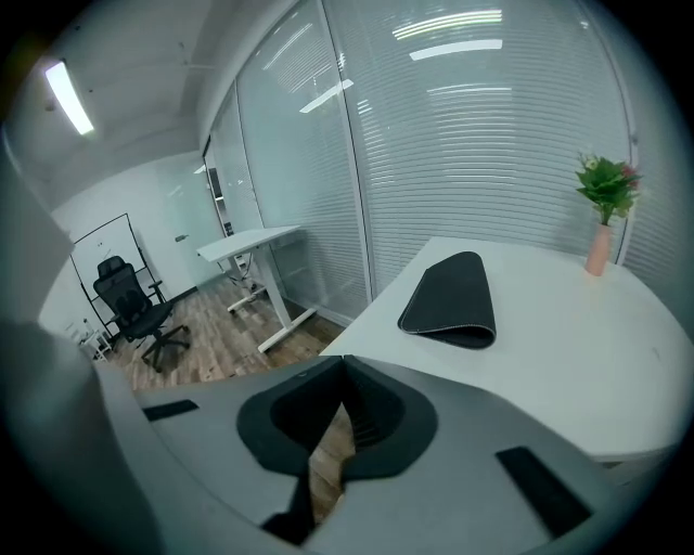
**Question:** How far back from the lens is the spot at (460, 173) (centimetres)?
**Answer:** 45 centimetres.

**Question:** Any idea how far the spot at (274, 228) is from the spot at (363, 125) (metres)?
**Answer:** 1.00 metres.

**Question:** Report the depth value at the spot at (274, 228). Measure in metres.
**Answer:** 1.27 metres.

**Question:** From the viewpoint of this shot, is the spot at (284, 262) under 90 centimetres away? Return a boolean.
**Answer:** False

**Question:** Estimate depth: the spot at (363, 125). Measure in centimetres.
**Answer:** 57 centimetres.

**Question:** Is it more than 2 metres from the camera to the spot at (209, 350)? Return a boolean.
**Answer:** False

